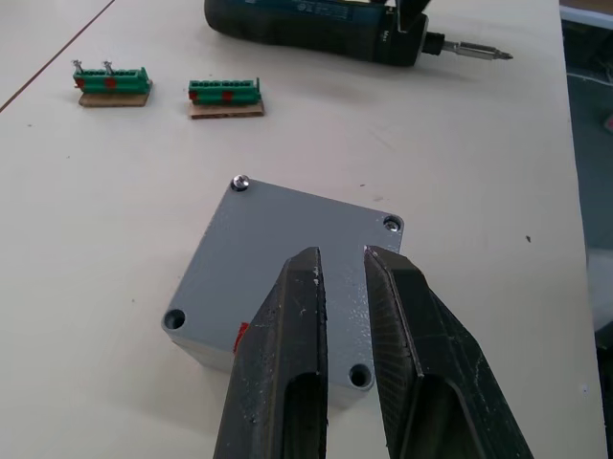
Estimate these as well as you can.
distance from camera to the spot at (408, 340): 6.3 centimeters
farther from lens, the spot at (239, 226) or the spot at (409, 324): the spot at (239, 226)
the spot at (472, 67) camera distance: 30.0 centimeters
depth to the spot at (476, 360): 6.3 centimeters
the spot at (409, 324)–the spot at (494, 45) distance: 33.5 centimeters
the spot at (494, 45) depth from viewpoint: 31.6 centimeters
